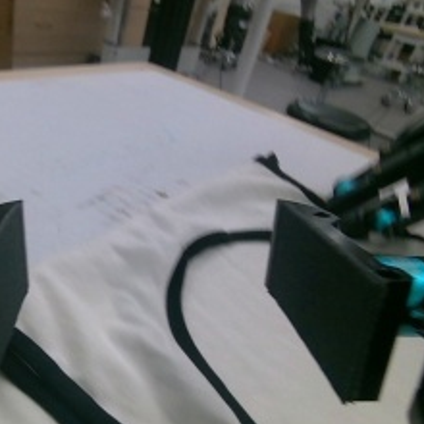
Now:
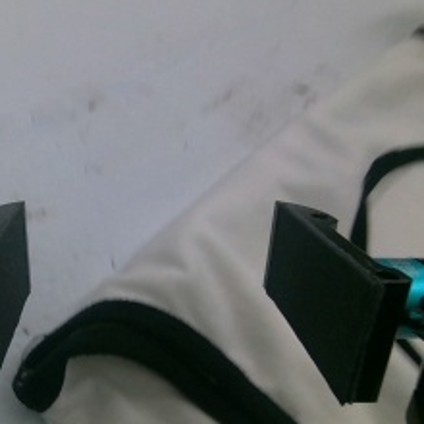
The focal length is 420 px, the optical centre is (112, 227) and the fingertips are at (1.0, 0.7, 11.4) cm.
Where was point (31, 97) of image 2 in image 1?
out of view
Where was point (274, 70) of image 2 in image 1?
[141, 181]
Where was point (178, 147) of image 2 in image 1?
[53, 228]
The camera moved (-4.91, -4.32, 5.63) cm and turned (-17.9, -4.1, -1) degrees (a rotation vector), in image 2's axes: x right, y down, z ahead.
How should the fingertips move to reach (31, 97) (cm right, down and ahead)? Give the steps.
Match in image 1: out of view, so can't triangulate
Depth ≈ 19.9 cm
Right of the camera = (x − centre x) × depth ÷ focal length = (31 − 112) × 19.9 ÷ 420 = -3.8 cm
Down from the camera = (y − centre y) × depth ÷ focal length = (97 − 227) × 19.9 ÷ 420 = -6.2 cm
Offset = (right, down, depth) − fingertips = (-3.8, -6.2, 19.9) − (1.0, 0.7, 11.4) = (-4.8, -6.9, 8.5) cm
Would the fingertips close on that exact spot? no
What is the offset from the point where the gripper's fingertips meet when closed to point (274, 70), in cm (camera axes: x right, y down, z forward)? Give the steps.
Match in image 1: (141, 181)
Lens distortion: small
With the camera's turn undone = (141, 181) rotated by (17.9, 4.1, 1) degrees = (178, 39)
Shift in x = 178 − 274 = -96 px
Pixels from centre = 178 − 112 = 66 px
Depth = (focal length × move right − pixels from centre × move ahead) ÷ shift = (420 × (-4.91) − 66 × 5.63) ÷ (-96) = (-2062.2 − 371.58) ÷ (-96) = -2433.78 ÷ (-96) = 25.4 cm
Right of the camera ≈ 9.9 cm
Down from the camera ≈ -9.6 cm
Offset = (right, down, depth) − fingertips = (9.9, -9.6, 25.4) − (1.0, 0.7, 11.4) = (8.9, -10.3, 14.0) cm
Would the fingertips close on that exact spot? no
